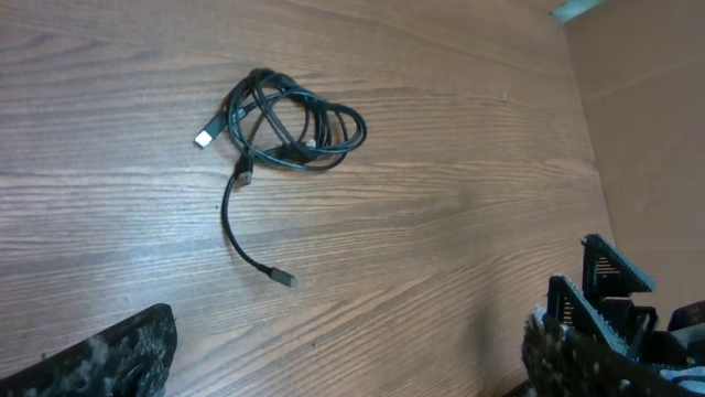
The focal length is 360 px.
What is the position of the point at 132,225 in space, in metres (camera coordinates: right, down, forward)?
(-0.196, 0.023, 0.315)

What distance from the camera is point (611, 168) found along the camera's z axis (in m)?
0.869

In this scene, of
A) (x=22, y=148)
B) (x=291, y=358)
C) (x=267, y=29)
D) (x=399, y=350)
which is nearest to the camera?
(x=22, y=148)

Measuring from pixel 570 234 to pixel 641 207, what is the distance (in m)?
0.234

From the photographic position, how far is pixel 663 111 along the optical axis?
0.788m

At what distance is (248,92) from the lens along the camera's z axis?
1.238ft

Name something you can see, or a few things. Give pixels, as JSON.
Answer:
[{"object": "cables", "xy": [299, 127]}]

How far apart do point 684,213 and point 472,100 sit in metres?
0.561

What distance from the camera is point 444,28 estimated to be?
2.054 feet

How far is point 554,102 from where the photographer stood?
816 mm

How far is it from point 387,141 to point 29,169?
38.1 centimetres

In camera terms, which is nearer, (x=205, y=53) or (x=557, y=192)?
(x=205, y=53)

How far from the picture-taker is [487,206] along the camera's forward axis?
605 mm

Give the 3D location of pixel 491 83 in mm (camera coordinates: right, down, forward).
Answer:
(264, -221, 680)

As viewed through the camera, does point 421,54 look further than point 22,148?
Yes

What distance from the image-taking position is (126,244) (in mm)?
310

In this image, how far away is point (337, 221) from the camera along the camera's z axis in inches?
17.13

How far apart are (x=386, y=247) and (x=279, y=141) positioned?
0.627 feet
